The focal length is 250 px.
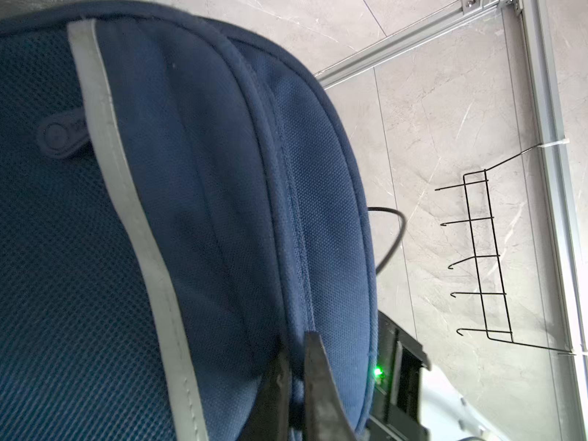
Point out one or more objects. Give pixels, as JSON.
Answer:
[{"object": "black wire hook rack", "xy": [487, 260]}]

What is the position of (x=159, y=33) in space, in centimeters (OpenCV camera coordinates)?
(-4.9, -6.4, 8.9)

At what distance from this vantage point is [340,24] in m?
0.490

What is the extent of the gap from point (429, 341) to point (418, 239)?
0.250 metres

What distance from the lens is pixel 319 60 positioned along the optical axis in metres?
0.604

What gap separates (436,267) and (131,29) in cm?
68.5

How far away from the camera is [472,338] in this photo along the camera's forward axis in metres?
0.583

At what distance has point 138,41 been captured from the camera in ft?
0.290

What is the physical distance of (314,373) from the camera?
0.076 m

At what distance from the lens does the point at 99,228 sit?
95 mm

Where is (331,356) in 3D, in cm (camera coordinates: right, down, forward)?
(1.4, 4.9, 9.6)

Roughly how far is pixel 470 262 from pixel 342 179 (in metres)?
0.609

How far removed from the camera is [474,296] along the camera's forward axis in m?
0.568

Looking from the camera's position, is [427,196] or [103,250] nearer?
[103,250]

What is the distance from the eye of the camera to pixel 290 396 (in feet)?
0.245

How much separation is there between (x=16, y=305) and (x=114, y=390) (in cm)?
4.5

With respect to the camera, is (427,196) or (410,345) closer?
(410,345)

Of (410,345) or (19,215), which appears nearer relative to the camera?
(19,215)
